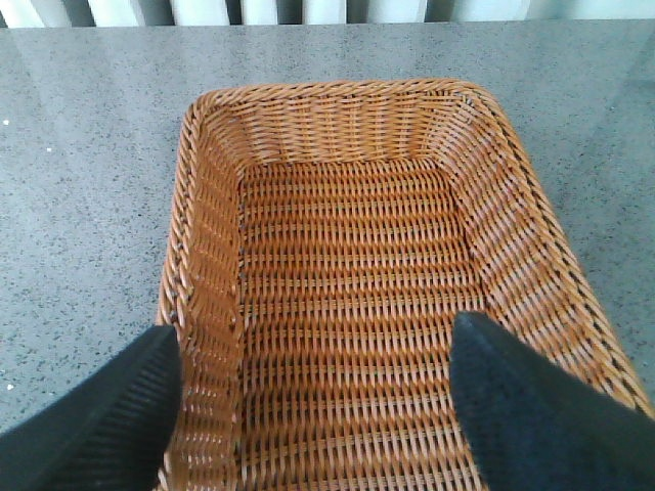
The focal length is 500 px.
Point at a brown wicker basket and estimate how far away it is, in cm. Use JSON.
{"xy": [349, 214], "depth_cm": 39.2}
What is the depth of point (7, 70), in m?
0.509
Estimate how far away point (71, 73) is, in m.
0.511
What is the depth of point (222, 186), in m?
0.385
